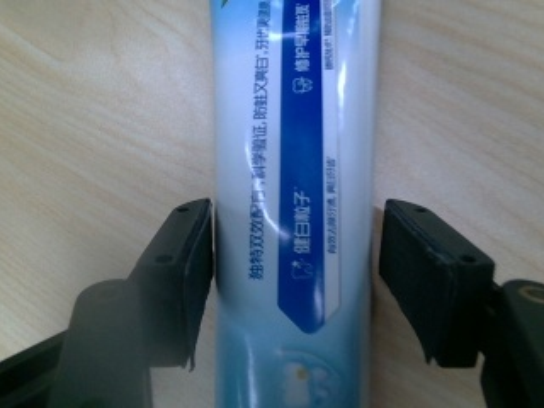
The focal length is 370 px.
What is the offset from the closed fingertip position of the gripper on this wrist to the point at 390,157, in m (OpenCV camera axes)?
(0.030, -0.021, 0.003)

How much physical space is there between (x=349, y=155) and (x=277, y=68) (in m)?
0.030

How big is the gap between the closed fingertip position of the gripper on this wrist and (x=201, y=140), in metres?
0.042

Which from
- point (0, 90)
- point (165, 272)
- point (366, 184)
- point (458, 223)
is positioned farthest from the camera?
point (0, 90)

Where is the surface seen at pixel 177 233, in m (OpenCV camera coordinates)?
(-0.020, 0.006, 0.076)

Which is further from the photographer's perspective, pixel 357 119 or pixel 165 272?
pixel 357 119

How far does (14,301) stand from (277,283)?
10.5cm

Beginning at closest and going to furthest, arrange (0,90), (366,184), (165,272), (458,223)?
(165,272)
(366,184)
(458,223)
(0,90)

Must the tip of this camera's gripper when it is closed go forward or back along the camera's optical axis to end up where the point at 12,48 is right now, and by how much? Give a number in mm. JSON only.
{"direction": "forward", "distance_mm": 20}

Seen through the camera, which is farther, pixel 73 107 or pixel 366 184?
pixel 73 107

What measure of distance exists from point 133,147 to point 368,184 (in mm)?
81

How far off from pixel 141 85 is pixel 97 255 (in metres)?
0.060

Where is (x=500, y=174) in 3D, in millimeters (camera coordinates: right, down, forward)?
(69, -9, 112)

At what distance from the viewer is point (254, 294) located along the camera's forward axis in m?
0.078

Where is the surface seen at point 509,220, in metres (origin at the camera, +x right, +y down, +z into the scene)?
(0.070, 0.005, 0.110)

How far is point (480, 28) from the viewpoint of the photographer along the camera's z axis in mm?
114

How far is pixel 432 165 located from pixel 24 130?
0.140m

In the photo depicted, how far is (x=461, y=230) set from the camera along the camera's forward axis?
112mm

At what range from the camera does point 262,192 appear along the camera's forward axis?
0.090 m

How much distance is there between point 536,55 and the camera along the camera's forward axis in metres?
0.112

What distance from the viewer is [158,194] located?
123 mm

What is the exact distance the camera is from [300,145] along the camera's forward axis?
94mm

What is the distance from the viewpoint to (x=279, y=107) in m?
0.096

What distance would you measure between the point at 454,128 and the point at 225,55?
0.073 m

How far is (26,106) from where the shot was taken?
0.429 ft

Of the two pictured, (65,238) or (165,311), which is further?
(65,238)

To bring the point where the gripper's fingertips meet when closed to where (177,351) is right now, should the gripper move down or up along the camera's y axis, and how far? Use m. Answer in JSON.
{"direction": "down", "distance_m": 0.022}
